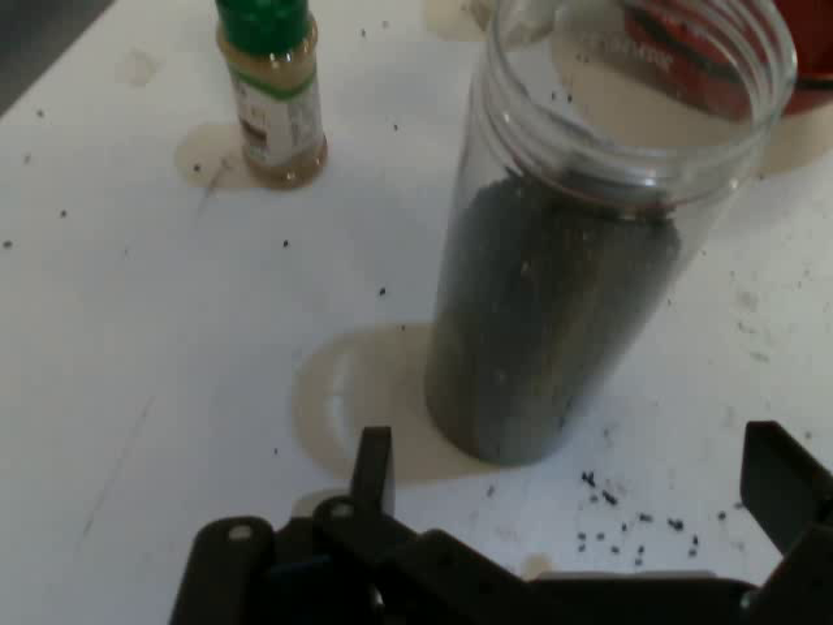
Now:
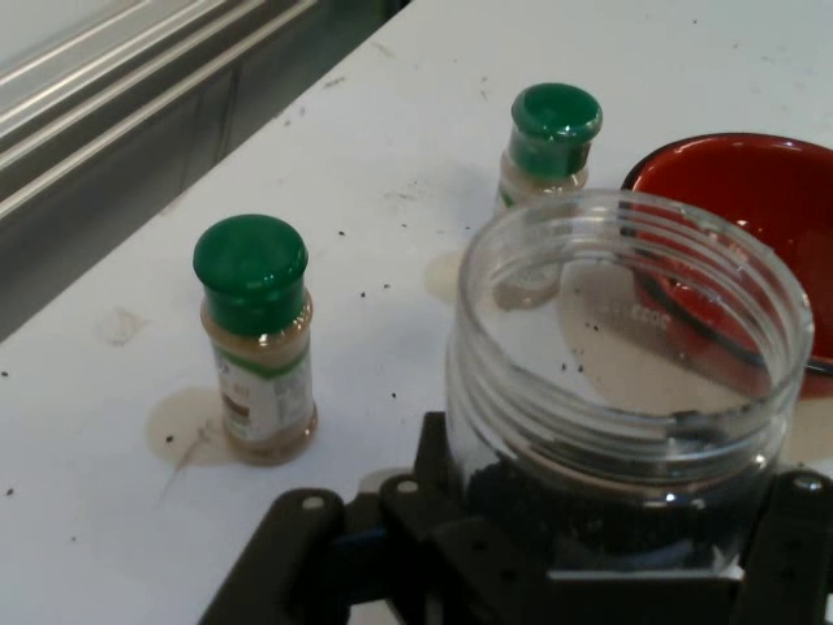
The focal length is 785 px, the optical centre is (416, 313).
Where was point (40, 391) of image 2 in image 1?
[74, 127]
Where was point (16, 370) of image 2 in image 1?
[49, 109]
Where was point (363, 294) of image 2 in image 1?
[364, 33]
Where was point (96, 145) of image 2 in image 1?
out of view
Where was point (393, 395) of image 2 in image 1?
[395, 126]
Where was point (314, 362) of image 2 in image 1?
[321, 93]
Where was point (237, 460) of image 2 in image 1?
[258, 185]
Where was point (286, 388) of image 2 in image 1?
[298, 112]
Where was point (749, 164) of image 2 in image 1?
out of view
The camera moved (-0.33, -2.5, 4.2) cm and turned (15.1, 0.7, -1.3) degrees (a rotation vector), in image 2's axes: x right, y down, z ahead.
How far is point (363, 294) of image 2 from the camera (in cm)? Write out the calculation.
Same point in image 1: (364, 33)
Lens distortion: small
With the camera's turn undone = (364, 33) rotated by (-15.1, -0.7, 1.3) degrees = (361, 250)
Disparity in y = 250 − 294 = -44 px
Pixels from centre = 250 − 313 = -63 px
Depth = (focal length × move down − pixels from centre × move ahead) ÷ disparity = (785 × (-2.5) − (-63) × 4.2) ÷ (-44) = (-1962.5 − (-264.6)) ÷ (-44) = -1697.9 ÷ (-44) = 38.6 cm
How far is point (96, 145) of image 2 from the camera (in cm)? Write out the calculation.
Same point in image 1: out of view, so can't triangulate
Depth ≈ 55.2 cm
